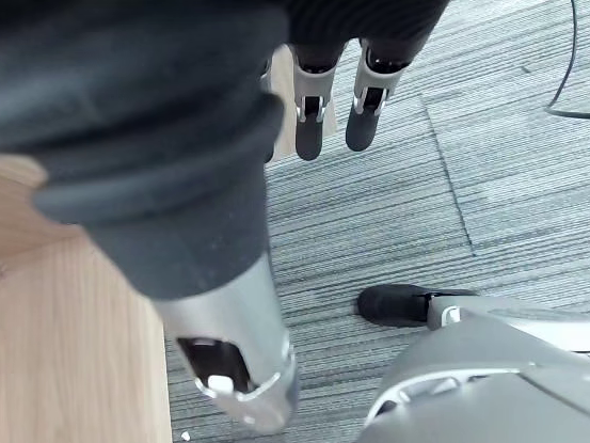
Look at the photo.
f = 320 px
pixel (x=376, y=307) depth from viewpoint (centimeters):
54.3
range pixel (x=299, y=285) to pixel (x=376, y=307) (centimeters):
13.9
more distant: pixel (x=129, y=331) or pixel (x=574, y=353):
pixel (x=129, y=331)
distant one of pixel (x=299, y=285), pixel (x=63, y=199):
pixel (x=299, y=285)
range pixel (x=462, y=412) to pixel (x=63, y=199) (centimeters):
15.7
closer to camera (pixel (x=462, y=412) vs pixel (x=451, y=281)):
pixel (x=462, y=412)
pixel (x=451, y=281)–pixel (x=574, y=353) distance (centimeters):
40.7
